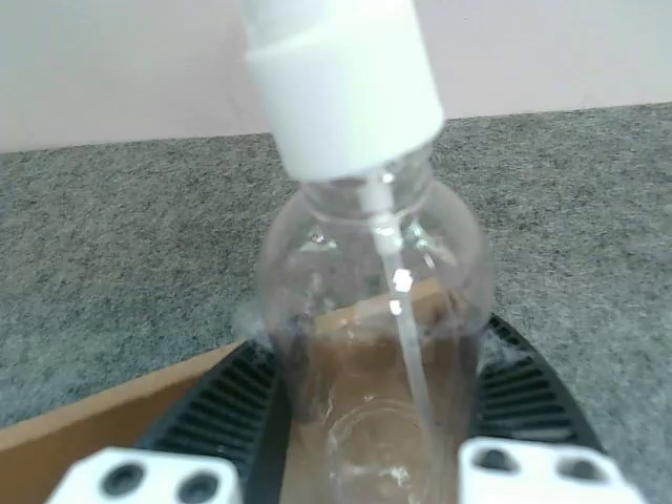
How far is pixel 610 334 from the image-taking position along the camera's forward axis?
14.7 centimetres

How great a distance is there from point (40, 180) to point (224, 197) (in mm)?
102

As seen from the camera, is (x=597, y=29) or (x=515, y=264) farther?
(x=597, y=29)

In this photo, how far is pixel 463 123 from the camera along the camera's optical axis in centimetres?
21.3

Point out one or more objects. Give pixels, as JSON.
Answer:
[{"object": "capped bottle", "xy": [369, 272]}]

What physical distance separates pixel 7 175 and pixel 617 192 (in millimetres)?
282

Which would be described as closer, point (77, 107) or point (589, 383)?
point (589, 383)

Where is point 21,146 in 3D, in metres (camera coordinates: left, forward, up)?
(0.185, 0.279, 0.062)

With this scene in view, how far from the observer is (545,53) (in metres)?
0.21

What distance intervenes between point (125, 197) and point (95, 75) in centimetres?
6.9

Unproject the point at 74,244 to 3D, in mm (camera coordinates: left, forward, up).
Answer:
(114, 208, 3)

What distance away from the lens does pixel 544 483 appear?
0.07m

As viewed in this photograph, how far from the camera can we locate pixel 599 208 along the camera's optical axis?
0.17m

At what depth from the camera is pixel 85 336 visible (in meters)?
0.18

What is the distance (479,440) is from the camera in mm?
80

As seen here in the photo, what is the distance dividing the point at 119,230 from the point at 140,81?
82 millimetres

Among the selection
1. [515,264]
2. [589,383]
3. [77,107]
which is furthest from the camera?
[77,107]

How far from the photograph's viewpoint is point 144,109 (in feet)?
0.82
